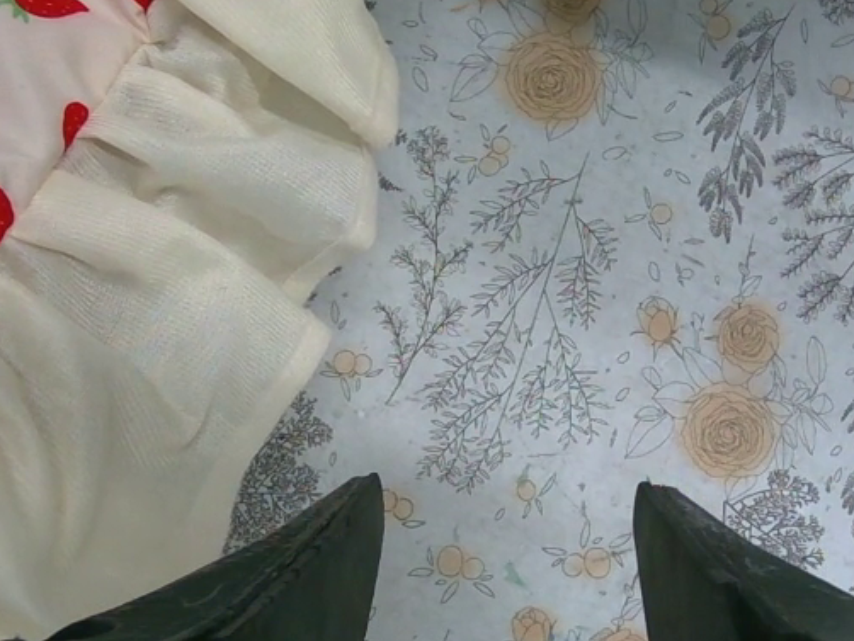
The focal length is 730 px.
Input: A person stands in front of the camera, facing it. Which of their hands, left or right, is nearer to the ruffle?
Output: right
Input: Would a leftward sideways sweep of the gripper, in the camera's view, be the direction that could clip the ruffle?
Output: yes
